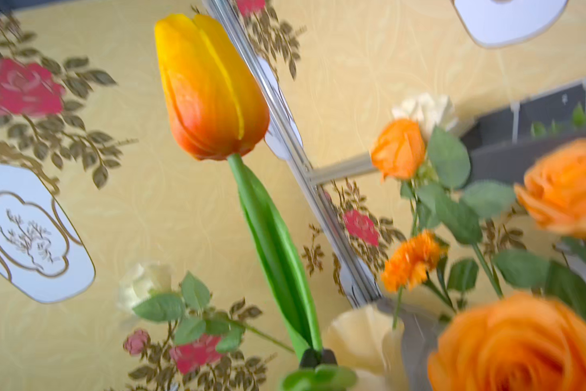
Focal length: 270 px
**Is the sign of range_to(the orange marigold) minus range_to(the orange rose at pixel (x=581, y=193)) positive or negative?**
positive

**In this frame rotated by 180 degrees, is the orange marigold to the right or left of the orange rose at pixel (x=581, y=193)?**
right

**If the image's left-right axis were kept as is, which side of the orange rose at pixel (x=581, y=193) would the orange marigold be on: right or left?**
left

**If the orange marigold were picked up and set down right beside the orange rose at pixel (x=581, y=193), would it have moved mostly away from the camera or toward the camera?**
toward the camera

